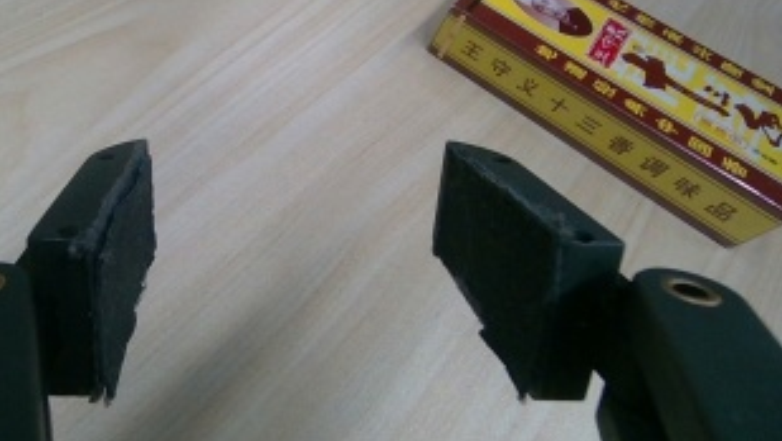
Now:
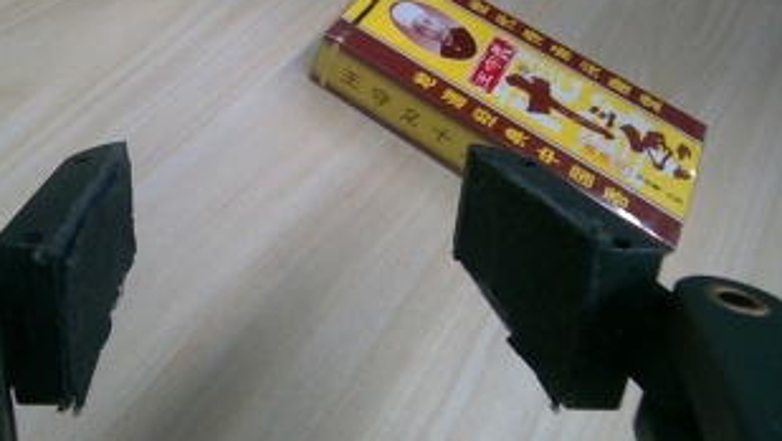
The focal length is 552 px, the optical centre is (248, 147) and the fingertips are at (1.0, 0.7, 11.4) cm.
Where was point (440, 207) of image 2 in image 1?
[555, 171]
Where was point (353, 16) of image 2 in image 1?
out of view
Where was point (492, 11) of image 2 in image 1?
out of view
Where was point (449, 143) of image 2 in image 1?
[565, 112]
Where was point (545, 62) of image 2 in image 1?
[658, 43]
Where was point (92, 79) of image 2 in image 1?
[231, 38]
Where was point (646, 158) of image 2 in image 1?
[762, 135]
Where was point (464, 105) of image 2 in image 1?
[584, 76]
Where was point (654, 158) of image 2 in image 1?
[769, 135]
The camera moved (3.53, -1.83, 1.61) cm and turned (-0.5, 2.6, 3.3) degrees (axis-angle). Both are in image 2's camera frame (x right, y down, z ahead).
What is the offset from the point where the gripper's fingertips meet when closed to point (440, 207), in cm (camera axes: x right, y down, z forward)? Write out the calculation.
In image 1: (555, 171)
Lens distortion: small
Corrected for the turn = (555, 171) rotated by (0.5, -2.6, -3.3) degrees = (524, 149)
Disparity in x = 524 - 440 = 84 px
Pixels from centre = 524 - 248 = 276 px
Depth = (focal length × move right - pixels from centre × move ahead) / disparity = (552 × 3.53 - 276 × 1.61) / 84 = (1948.56 - 444.36) / 84 = 1504.2 / 84 = 17.9 cm
Right of the camera = (x - centre x) × depth / focal length = (440 - 248) × 17.9 / 552 = 6.2 cm
Down from the camera = (y - centre y) × depth / focal length = (207 - 147) × 17.9 / 552 = 1.9 cm
From the fingertips = (right, down, depth) - fingertips = (6.2, 1.9, 17.9) - (1.0, 0.7, 11.4) = (5.2, 1.2, 6.5) cm
Between the fingers? no
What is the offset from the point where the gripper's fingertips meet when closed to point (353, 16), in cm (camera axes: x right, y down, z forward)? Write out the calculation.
In image 1: out of view, so can't triangulate
Depth by eye ≈ 18.7 cm
Right of the camera = (x - centre x) × depth / focal length = (353 - 248) × 18.7 / 552 = 3.6 cm
Down from the camera = (y - centre y) × depth / focal length = (16 - 147) × 18.7 / 552 = -4.4 cm
From the fingertips = (right, down, depth) - fingertips = (3.6, -4.4, 18.7) - (1.0, 0.7, 11.4) = (2.6, -5.1, 7.3) cm
Between the fingers? no
